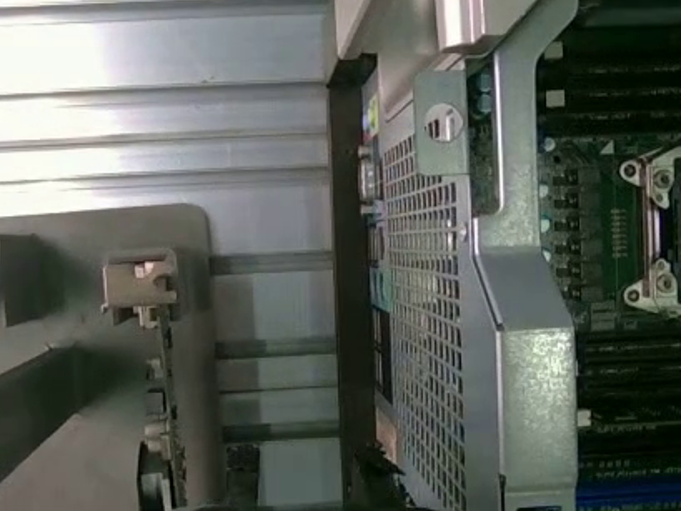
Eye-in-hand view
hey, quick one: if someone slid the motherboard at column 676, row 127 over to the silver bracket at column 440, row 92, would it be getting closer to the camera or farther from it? closer
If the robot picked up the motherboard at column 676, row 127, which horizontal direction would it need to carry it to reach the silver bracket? left
